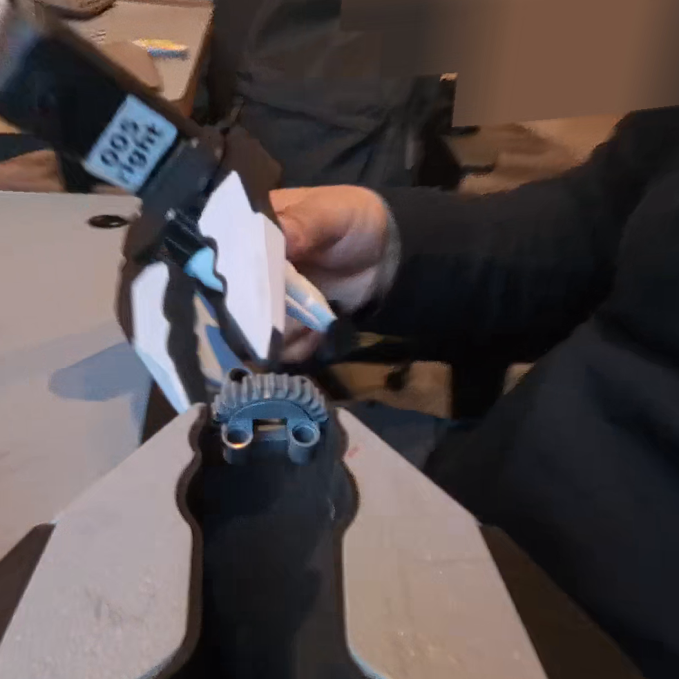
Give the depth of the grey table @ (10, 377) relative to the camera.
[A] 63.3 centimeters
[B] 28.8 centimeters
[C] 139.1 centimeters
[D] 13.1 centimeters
B
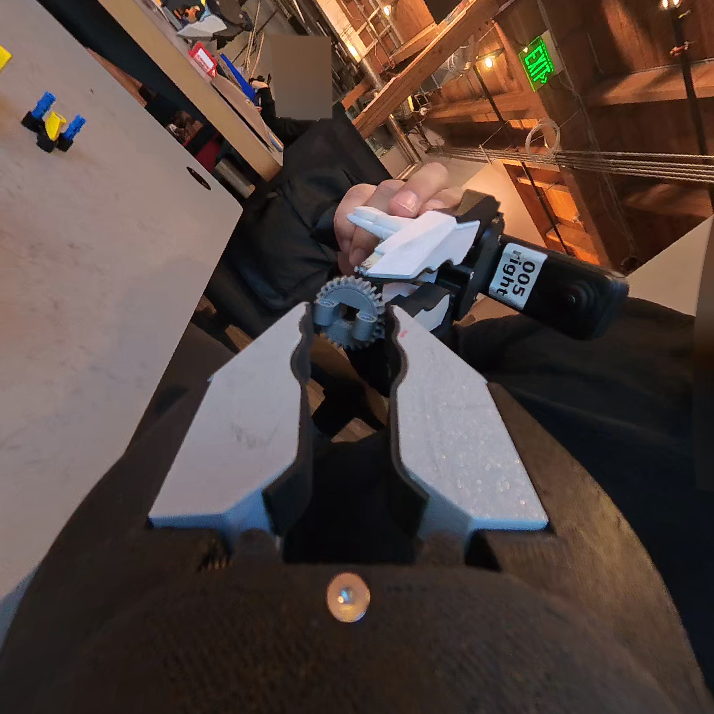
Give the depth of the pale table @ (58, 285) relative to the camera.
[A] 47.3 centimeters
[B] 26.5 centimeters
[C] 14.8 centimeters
C
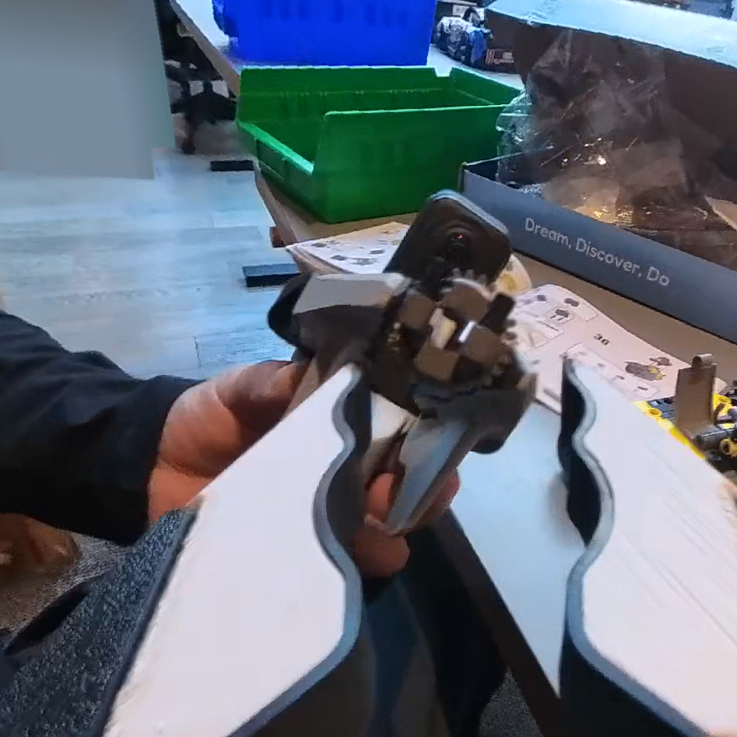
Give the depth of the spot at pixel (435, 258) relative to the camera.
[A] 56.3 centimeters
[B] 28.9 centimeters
B
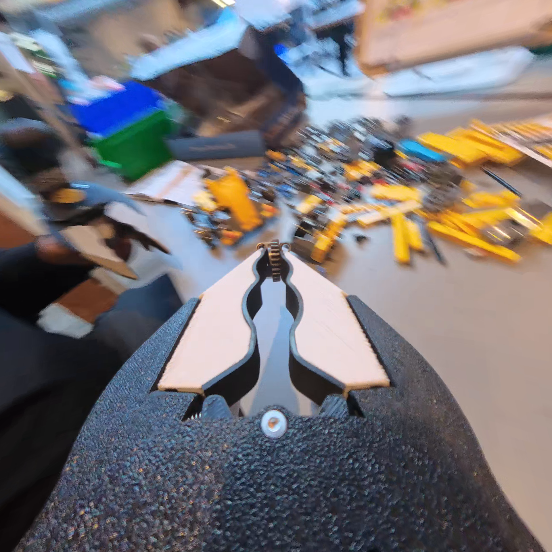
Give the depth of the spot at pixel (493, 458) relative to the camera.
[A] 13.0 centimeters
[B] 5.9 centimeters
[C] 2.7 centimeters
A
